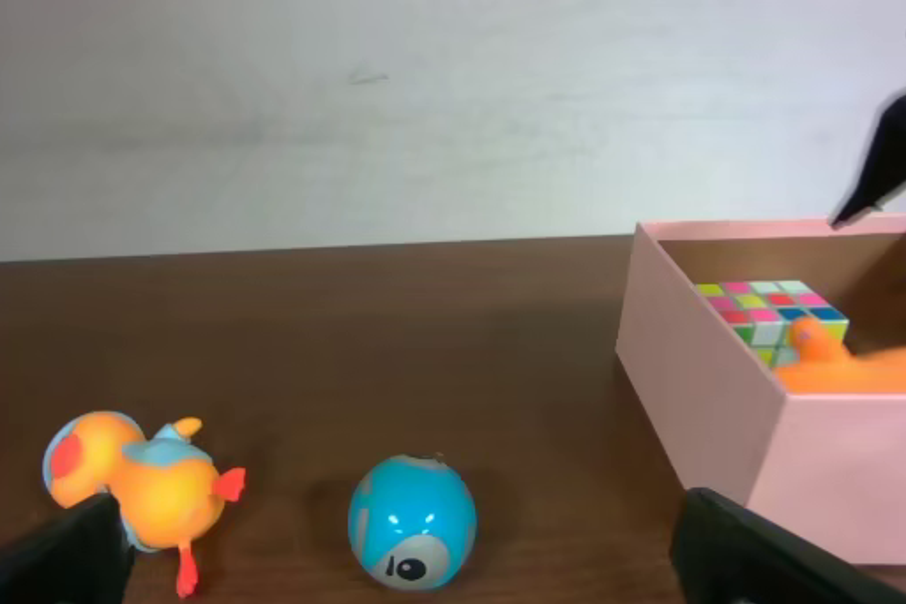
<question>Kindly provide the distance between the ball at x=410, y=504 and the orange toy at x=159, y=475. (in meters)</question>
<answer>0.12 m.</answer>
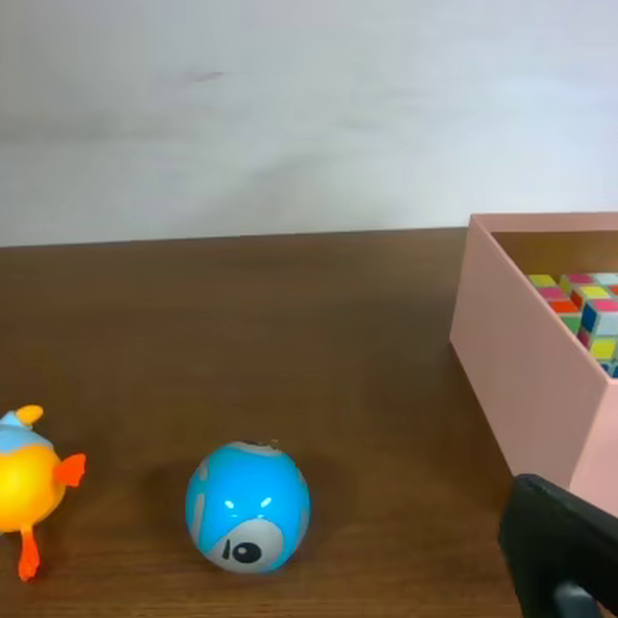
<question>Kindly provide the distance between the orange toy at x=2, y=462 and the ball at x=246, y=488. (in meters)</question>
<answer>0.12 m.</answer>
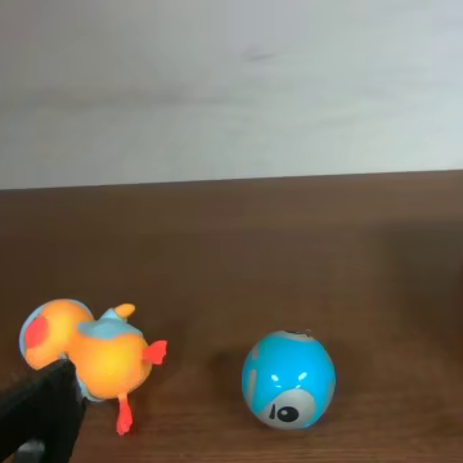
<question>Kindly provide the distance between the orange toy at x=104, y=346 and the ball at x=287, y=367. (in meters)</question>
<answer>0.12 m.</answer>
